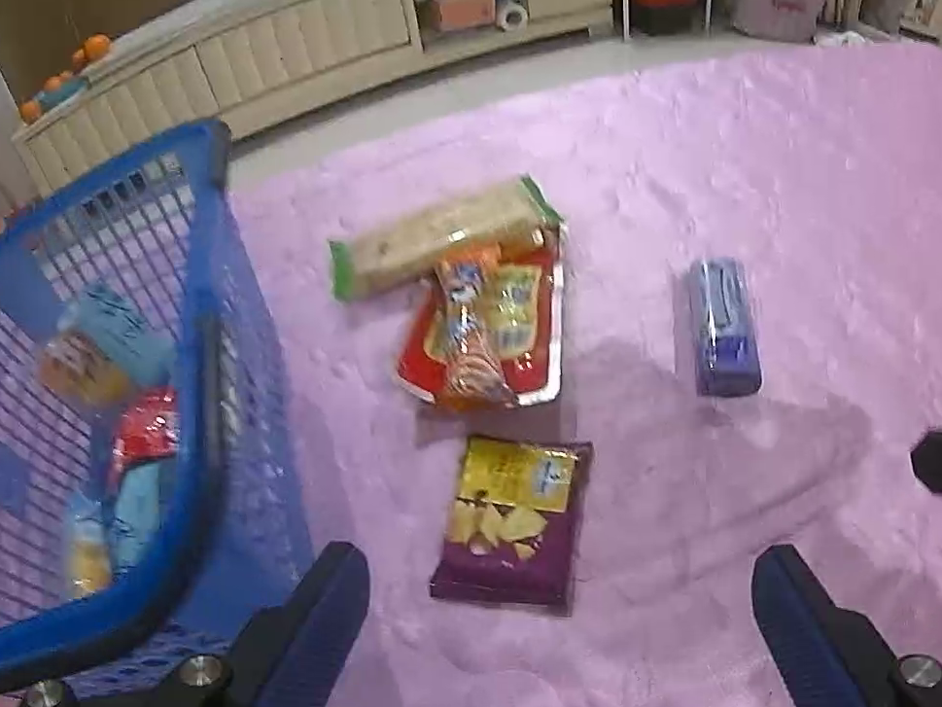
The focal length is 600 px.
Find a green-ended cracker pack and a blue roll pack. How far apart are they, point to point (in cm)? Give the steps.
Green-ended cracker pack: pixel (441, 237), depth ≈ 32.0 cm
Blue roll pack: pixel (718, 325), depth ≈ 27.7 cm
Gap across the image ≈ 15.2 cm
Depth gap = 32.0 − 27.7 = 4.3 cm
Straight-line distance = √(gap across the image² + depth gap²) = √(15.2² + 4.3²) = 15.8 cm
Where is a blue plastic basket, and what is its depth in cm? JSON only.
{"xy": [62, 437], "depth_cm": 25.2}
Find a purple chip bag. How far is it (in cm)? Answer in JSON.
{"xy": [514, 524], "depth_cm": 23.5}
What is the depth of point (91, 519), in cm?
20.0
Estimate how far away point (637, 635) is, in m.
0.212
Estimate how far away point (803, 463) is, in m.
0.250
